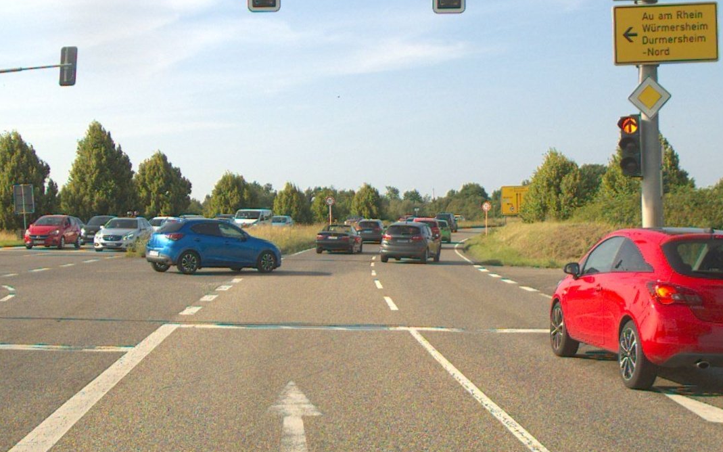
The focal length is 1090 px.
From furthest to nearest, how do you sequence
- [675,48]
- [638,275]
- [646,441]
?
[675,48], [638,275], [646,441]

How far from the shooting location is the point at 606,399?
996cm

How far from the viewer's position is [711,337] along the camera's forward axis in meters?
9.97

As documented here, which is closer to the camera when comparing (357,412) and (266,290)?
(357,412)

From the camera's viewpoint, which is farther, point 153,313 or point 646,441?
point 153,313

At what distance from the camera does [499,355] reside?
12977mm

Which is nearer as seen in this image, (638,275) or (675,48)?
(638,275)

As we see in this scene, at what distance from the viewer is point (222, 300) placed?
20467 mm

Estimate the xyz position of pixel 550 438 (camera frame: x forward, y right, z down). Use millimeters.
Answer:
(7822, 1340, 1437)

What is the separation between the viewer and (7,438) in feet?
24.6

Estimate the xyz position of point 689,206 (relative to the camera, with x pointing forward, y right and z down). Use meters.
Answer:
(43.31, 12.75, -0.73)

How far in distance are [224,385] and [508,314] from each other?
900 centimetres

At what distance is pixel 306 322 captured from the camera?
16.5 m

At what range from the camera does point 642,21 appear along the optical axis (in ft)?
70.7

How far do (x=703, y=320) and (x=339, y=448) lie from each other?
13.7ft

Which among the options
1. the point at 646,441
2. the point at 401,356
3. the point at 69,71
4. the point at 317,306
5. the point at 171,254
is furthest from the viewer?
the point at 69,71

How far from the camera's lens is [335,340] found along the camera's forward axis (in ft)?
46.2

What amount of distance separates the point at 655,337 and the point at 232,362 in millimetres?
4505

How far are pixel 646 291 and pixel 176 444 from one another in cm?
484

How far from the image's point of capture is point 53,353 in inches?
487

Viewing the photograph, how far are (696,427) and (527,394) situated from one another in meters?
1.73

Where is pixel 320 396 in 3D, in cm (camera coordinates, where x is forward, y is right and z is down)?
(967, -37, 144)

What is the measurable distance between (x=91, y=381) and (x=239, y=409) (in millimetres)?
1989
